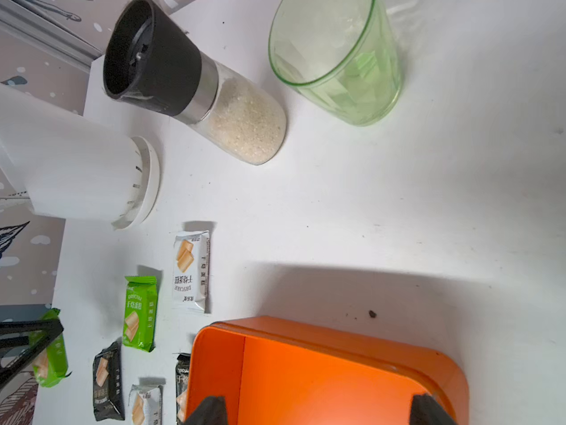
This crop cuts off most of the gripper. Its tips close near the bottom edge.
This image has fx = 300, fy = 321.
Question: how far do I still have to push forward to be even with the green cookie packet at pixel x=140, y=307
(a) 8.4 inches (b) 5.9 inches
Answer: a

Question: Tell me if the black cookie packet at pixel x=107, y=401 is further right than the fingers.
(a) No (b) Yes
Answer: a

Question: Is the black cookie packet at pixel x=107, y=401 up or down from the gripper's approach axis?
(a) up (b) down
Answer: b

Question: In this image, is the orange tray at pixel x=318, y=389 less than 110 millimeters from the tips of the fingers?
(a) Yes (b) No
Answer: b

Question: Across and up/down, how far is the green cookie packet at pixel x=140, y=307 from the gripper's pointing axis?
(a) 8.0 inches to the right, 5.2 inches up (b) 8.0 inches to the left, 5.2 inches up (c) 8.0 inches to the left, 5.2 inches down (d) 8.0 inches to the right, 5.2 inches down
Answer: c

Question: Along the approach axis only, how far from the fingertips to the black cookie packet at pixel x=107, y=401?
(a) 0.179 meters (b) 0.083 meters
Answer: a

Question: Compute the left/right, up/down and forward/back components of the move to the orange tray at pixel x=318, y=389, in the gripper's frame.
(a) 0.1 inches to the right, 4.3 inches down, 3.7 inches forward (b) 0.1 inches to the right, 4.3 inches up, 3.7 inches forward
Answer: a

